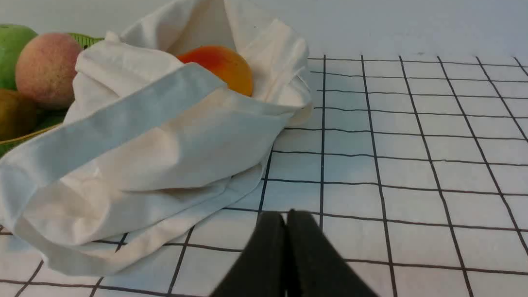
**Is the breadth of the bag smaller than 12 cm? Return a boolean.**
false

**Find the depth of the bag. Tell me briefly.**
Measured from the camera, the bag is 29.9 cm away.

